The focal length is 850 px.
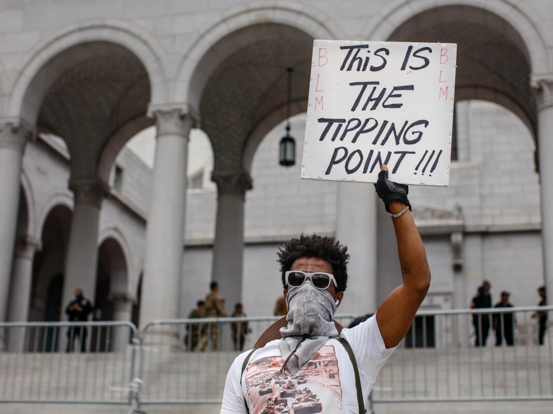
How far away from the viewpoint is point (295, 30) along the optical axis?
1668 centimetres

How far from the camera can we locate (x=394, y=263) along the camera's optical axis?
56.5 feet

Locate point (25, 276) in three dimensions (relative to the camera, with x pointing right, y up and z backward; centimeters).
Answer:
(-718, -200, -2457)

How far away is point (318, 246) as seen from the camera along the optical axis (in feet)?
12.3

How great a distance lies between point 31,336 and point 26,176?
4.95 m

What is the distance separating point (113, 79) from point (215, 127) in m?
2.82

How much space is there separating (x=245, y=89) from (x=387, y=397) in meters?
11.1

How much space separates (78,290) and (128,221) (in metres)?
13.1

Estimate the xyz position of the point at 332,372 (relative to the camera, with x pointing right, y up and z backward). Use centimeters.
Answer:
(23, -68, -350)

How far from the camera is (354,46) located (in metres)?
4.53

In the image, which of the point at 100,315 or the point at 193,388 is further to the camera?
the point at 100,315

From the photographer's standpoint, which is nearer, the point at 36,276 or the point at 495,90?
the point at 495,90

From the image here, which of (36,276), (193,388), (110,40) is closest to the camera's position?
(193,388)

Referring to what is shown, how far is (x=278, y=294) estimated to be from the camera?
28221 millimetres

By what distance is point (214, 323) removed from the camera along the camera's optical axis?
16334mm

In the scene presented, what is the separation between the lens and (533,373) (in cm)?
1201

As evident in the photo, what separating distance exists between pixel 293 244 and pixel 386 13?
12.9m

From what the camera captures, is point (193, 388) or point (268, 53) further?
point (268, 53)

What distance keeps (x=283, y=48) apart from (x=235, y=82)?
89.5 inches

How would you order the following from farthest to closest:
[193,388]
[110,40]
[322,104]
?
1. [110,40]
2. [193,388]
3. [322,104]

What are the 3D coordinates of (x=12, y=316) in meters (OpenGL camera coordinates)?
(-7.52, -3.12, -24.47)

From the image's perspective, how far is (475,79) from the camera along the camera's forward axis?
20208 millimetres

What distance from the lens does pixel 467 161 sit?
2778cm
